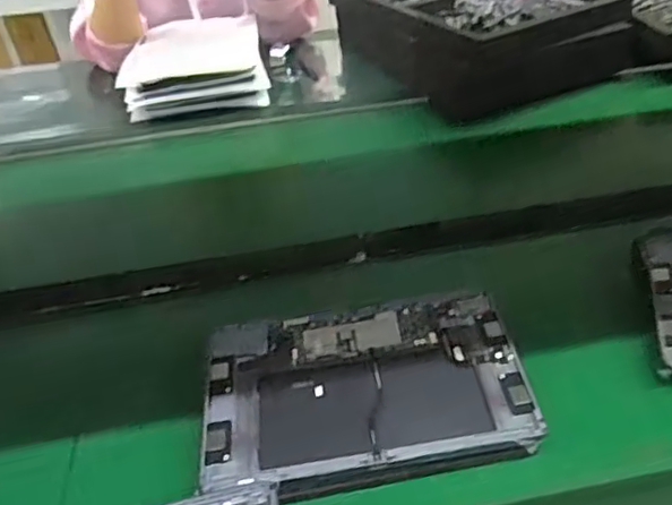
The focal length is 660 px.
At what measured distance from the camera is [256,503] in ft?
1.374

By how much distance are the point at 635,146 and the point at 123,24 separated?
83.7 cm

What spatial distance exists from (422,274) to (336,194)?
1.582 feet

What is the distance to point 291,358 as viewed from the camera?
562mm

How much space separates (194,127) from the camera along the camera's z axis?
1.019m

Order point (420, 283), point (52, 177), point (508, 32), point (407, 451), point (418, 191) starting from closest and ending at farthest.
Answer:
point (407, 451) → point (420, 283) → point (508, 32) → point (52, 177) → point (418, 191)

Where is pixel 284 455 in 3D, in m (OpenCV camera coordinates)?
(-0.037, 0.149, 0.492)

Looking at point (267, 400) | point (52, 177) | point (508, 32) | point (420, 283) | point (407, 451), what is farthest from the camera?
point (52, 177)

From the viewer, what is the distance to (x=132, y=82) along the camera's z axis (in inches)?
37.92

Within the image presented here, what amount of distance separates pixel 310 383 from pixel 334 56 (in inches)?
32.68

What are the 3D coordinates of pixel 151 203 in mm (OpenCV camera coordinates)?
(-315, -85, 1155)

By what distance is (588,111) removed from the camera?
3.185 feet

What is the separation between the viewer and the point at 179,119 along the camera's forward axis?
1015 mm

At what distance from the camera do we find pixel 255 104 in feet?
3.270

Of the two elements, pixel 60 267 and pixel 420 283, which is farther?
pixel 60 267

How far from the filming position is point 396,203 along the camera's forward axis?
1171 mm

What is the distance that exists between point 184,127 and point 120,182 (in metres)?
0.172

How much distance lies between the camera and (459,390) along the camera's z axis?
0.520 meters

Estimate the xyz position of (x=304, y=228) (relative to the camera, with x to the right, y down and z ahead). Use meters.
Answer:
(-0.056, -0.046, 1.246)

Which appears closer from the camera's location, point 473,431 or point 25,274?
point 473,431

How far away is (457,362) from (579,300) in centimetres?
19.1

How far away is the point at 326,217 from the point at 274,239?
105mm
